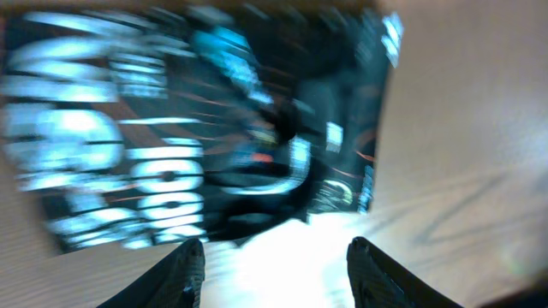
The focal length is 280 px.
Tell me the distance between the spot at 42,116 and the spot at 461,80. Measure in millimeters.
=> 322 millimetres.
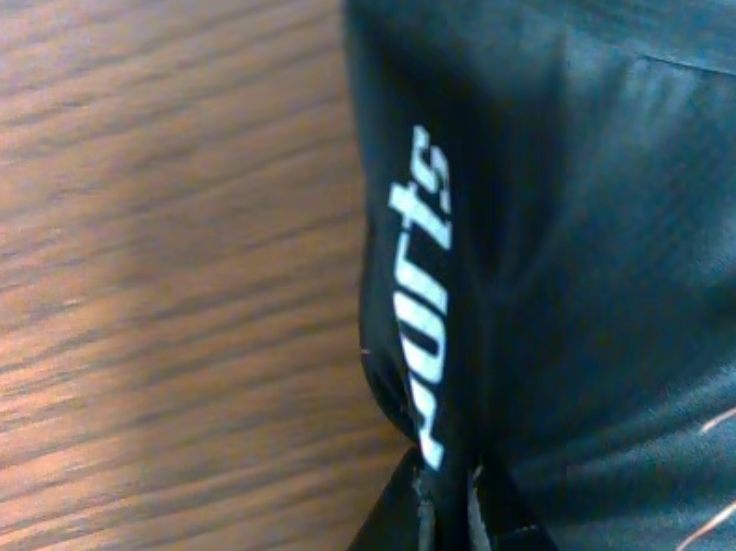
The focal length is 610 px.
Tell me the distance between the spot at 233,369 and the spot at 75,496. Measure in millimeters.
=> 37 millimetres.
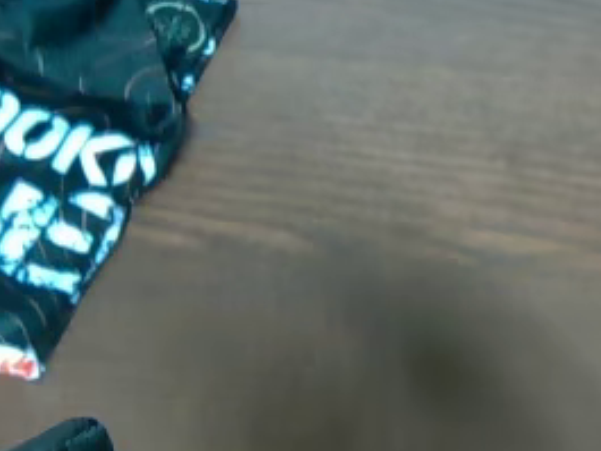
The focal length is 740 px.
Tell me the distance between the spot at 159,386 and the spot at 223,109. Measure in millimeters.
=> 167 millimetres.
